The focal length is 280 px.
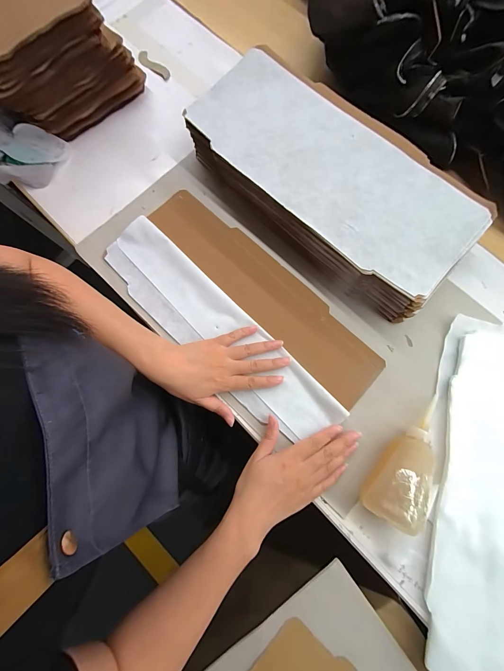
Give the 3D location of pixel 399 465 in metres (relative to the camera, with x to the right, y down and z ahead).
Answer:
(0.176, 0.156, 0.339)

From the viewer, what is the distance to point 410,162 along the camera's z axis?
1.307 feet

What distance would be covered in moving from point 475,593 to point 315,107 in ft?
2.21

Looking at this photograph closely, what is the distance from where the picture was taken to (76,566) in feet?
0.63

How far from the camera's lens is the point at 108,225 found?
0.46 meters

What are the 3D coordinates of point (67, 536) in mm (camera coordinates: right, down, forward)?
(-128, 140, 196)

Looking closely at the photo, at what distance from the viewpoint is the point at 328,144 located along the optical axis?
0.41 metres

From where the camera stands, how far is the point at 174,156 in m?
0.48

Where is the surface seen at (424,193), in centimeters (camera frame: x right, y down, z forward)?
(23.5, -19.4, 38.7)

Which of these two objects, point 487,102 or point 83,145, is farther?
point 83,145

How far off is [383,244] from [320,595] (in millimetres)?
467

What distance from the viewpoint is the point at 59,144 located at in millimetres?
471

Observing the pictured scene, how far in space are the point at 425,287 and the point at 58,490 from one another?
42.8cm

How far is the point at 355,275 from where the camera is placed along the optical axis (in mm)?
394

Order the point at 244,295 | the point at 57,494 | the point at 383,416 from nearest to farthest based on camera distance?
the point at 57,494 < the point at 383,416 < the point at 244,295

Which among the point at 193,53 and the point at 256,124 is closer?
the point at 256,124

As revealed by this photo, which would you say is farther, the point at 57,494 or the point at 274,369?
the point at 274,369

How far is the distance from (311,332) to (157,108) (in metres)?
0.48

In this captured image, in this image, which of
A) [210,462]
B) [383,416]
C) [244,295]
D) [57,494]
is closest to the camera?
[57,494]

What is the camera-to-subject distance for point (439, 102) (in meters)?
0.41

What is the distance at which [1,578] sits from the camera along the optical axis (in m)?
0.16

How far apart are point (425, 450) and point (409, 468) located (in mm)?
33

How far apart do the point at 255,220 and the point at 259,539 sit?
43.8 cm
